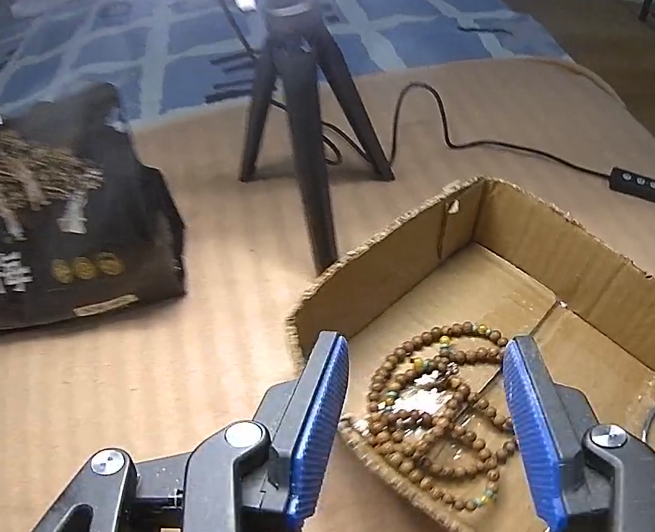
(1) the depth at the surface at (645, 92), in inches?
Solution: 41.0
(2) Would you say the surface at (602, 178) or the surface at (151, 354) is farther from the camera?
Solution: surface at (602, 178)
(3) I need to know if the surface at (622, 29) is closer than 24 inches to the camera. Return a boolean.
Solution: false
(4) Camera distance of the surface at (631, 339), in inches?
Solution: 9.7
(5) Straight-line distance, the surface at (645, 92) to the surface at (194, 166), in inches?
Solution: 50.1
(6) How much is the distance from the surface at (631, 339) to the surface at (622, 29), in inches?
Solution: 64.9
